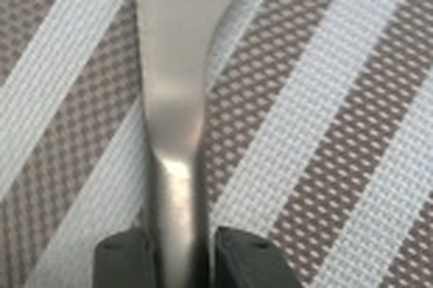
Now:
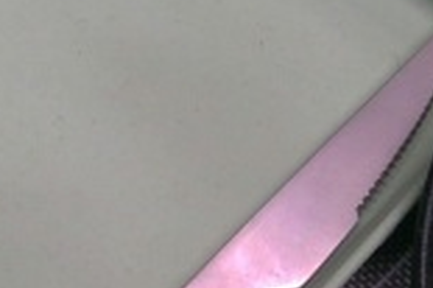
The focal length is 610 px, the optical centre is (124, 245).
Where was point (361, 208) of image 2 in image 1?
out of view
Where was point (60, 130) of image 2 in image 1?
out of view
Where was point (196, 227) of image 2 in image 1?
out of view
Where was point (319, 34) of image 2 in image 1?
out of view
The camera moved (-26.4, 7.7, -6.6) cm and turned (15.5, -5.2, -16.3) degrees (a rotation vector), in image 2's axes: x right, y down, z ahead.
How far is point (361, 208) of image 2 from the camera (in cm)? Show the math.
Match in image 1: out of view, so can't triangulate
Depth: about 15.8 cm
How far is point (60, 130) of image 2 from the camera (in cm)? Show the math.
Match in image 1: out of view, so can't triangulate
Depth: about 17.2 cm
